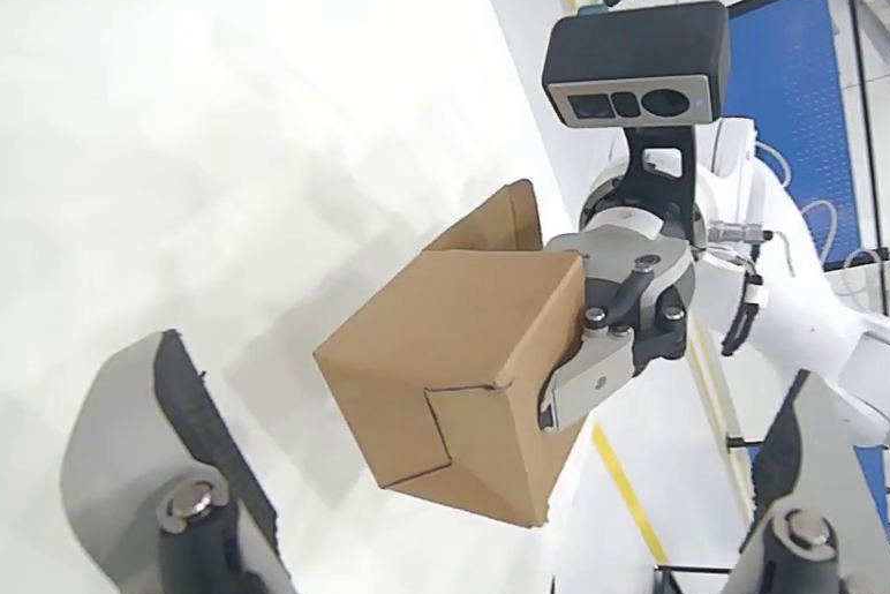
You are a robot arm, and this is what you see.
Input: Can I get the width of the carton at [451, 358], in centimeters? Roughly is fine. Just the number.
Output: 11
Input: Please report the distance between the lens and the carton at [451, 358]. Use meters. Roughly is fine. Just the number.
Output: 0.19
